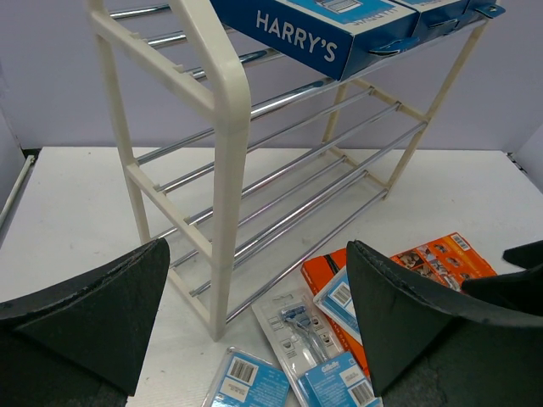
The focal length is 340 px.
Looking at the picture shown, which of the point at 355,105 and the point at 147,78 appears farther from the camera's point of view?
the point at 355,105

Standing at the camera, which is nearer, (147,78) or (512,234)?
(147,78)

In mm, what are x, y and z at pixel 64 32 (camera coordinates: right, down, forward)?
(-319, -271, 512)

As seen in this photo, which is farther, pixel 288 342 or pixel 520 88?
pixel 520 88

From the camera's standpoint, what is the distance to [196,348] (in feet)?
1.459

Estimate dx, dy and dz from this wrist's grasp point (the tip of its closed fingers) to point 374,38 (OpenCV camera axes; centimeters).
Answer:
(8.2, -14.1, 9.4)

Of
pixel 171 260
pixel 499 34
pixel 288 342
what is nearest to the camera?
pixel 288 342

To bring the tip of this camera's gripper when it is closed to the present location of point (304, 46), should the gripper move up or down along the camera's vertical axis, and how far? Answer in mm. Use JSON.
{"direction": "up", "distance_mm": 135}

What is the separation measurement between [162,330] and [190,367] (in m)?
0.064

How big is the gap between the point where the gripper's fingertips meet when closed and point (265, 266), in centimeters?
40.4

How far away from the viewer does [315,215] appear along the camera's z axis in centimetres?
63.4

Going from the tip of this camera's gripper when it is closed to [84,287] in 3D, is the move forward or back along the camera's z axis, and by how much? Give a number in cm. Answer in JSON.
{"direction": "back", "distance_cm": 6.1}

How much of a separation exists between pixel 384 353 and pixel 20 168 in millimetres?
763

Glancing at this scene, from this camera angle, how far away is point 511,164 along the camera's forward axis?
0.850 meters

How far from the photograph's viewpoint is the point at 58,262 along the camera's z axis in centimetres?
49.7

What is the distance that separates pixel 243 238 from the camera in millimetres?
575

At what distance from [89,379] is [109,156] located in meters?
0.654

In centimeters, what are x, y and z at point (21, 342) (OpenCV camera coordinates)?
(-4.5, 2.5, 6.0)

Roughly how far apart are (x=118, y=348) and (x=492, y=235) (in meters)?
0.755

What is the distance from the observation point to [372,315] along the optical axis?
11.3 centimetres

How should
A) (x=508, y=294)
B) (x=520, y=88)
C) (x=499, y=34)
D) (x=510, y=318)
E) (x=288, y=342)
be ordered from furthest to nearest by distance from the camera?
(x=520, y=88) > (x=499, y=34) > (x=288, y=342) > (x=508, y=294) > (x=510, y=318)

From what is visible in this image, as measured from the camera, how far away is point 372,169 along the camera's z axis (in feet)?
2.466

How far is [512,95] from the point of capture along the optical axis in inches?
29.63

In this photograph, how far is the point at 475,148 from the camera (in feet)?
2.847

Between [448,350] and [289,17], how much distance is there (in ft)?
0.790

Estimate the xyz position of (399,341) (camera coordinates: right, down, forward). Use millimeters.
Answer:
(36, 37, 91)

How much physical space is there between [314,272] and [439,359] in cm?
46.0
